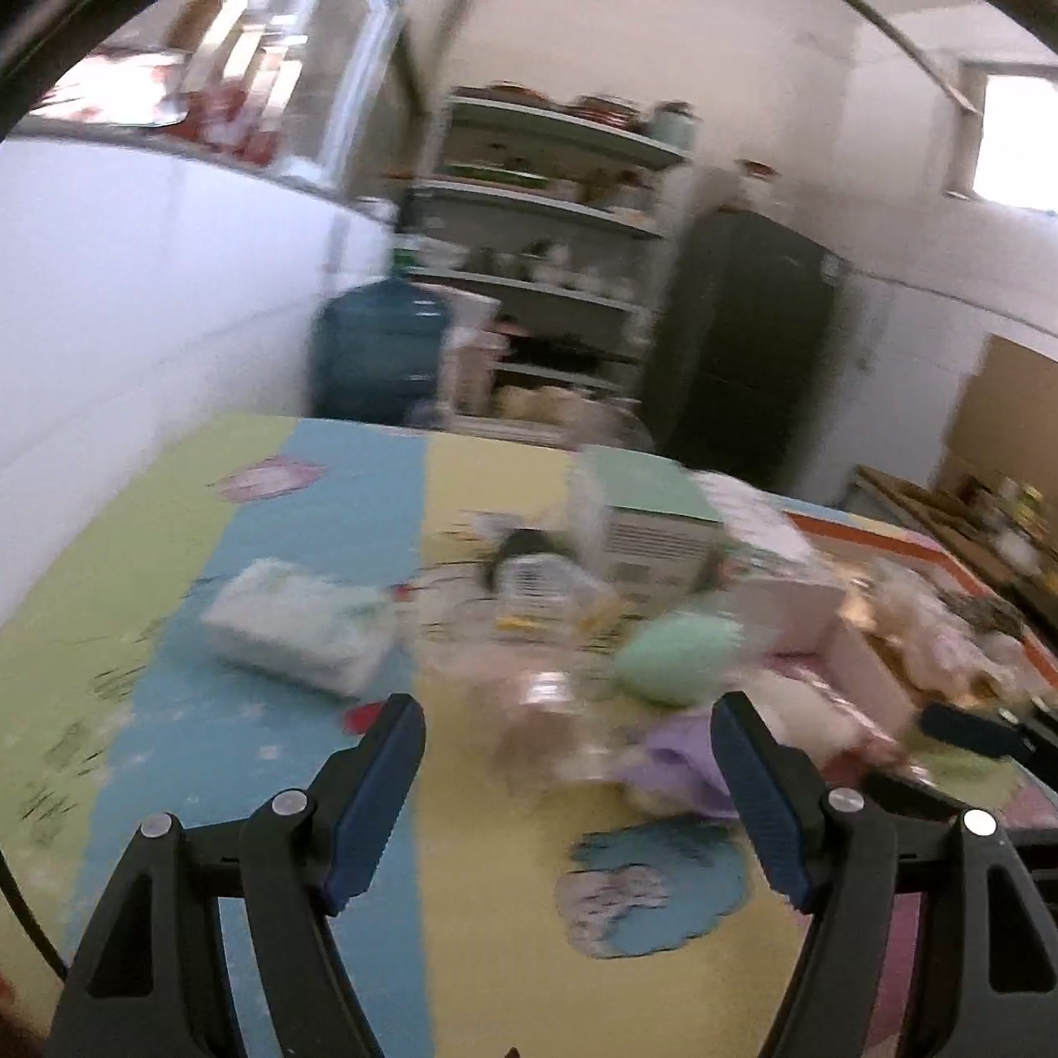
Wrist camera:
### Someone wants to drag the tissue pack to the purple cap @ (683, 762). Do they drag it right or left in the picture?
right

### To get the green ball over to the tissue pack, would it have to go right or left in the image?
left

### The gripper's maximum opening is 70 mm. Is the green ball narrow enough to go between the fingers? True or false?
true

